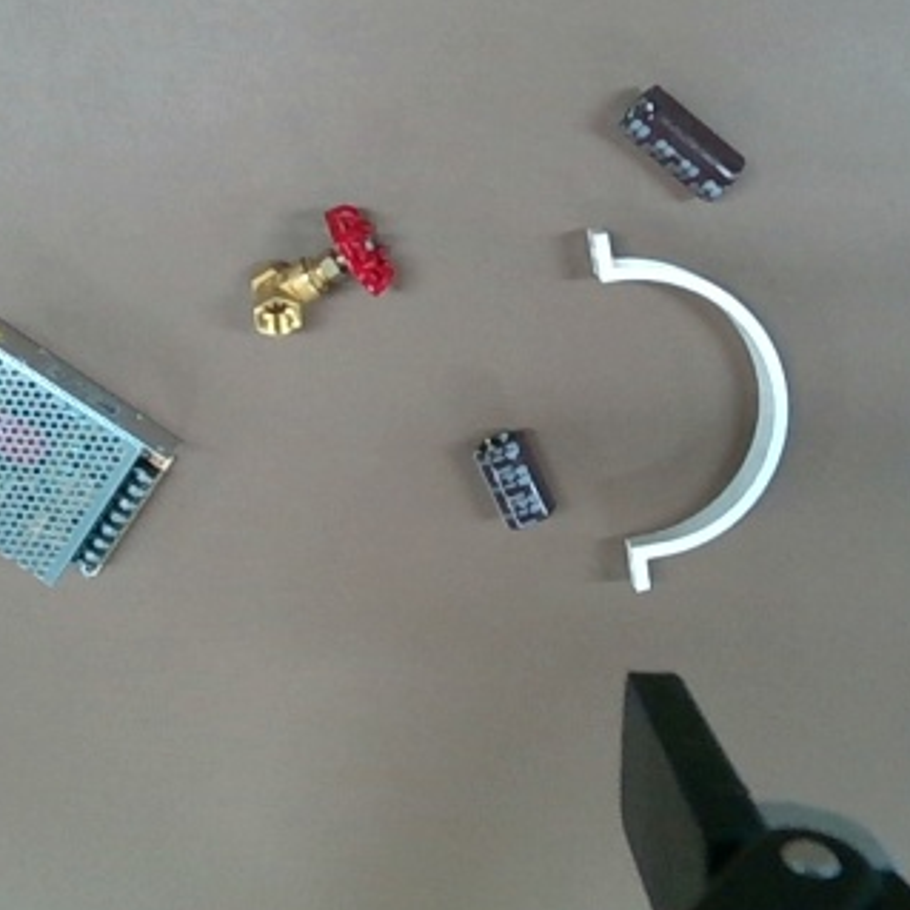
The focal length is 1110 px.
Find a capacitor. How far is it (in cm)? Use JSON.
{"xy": [686, 144], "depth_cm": 56.0}
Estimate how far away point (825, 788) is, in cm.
64.4
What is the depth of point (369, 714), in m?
0.65
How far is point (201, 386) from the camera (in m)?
0.62
